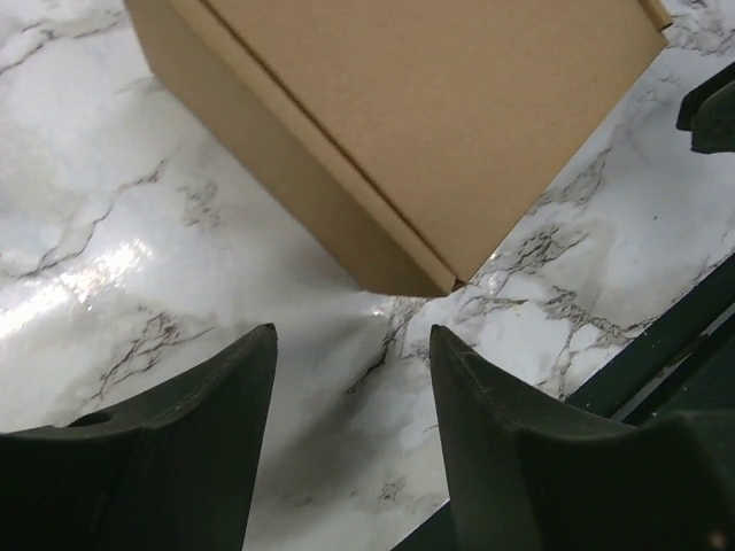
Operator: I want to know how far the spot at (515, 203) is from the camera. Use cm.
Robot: 11.2
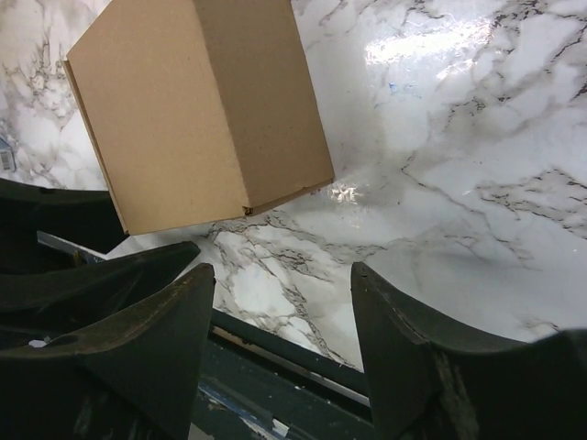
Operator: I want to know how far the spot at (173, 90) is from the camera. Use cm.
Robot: 14.5
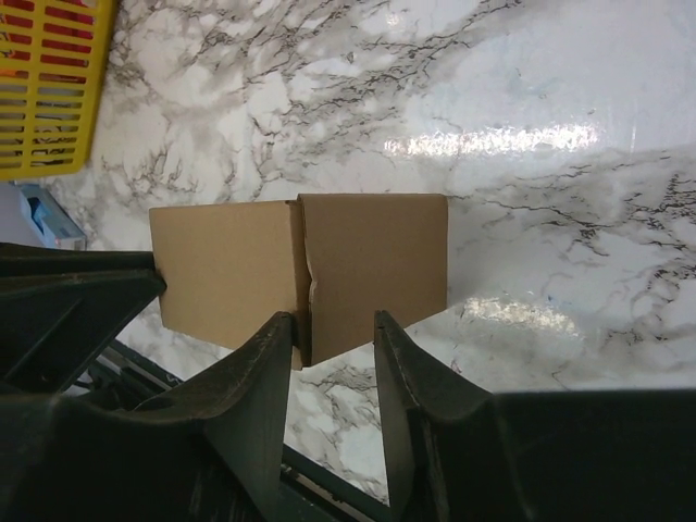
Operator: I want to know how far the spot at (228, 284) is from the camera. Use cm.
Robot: 17.3
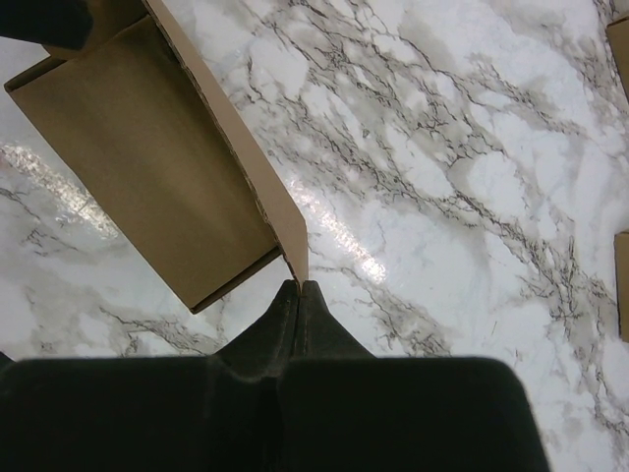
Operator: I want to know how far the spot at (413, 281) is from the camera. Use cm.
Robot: 30.7
